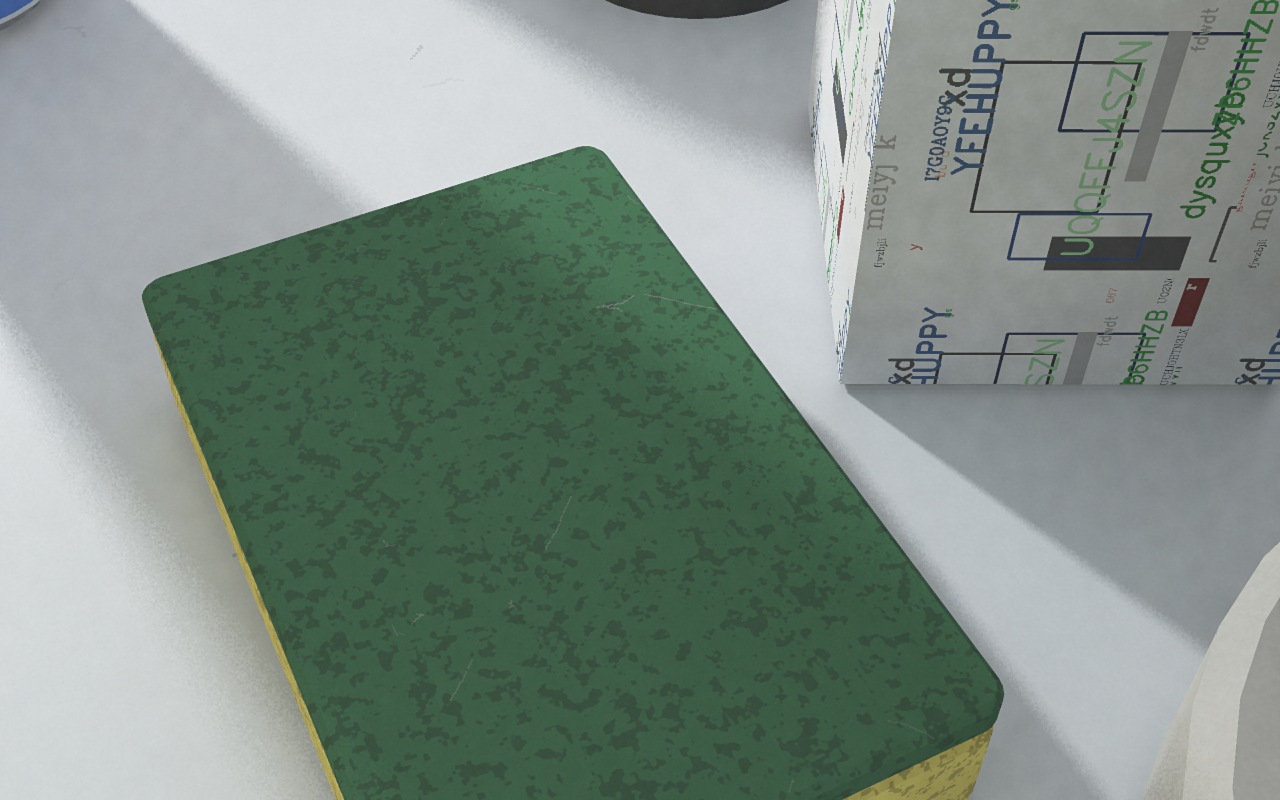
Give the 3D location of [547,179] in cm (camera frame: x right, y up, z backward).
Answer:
(-1.4, 3.4, -24.3)

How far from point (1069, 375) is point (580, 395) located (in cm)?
8.1

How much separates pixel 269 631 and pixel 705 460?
0.062 metres

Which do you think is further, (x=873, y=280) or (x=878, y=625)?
(x=873, y=280)

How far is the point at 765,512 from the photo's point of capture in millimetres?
200

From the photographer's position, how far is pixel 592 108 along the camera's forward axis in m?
0.294

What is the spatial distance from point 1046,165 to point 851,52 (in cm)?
3.7

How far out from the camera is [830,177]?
0.259m

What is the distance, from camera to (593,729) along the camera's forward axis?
0.179 m

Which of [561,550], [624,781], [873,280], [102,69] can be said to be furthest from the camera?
[102,69]

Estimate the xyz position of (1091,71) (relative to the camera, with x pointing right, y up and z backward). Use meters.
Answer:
(0.058, 0.042, -0.202)

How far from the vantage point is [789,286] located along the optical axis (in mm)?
262

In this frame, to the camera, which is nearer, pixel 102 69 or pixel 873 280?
pixel 873 280

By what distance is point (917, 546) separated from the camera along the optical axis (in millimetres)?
227

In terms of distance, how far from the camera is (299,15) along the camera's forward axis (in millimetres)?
313

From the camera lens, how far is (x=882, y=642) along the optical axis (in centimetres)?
18.7

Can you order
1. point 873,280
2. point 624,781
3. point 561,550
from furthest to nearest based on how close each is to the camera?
point 873,280, point 561,550, point 624,781

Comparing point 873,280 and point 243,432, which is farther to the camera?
point 873,280

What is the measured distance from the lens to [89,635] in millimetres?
216

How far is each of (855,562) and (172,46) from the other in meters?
0.184

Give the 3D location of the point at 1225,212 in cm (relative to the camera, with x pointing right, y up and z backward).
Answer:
(8.2, 2.6, -22.0)

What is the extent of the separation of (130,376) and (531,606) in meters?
0.093

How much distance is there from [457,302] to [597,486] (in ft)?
0.128
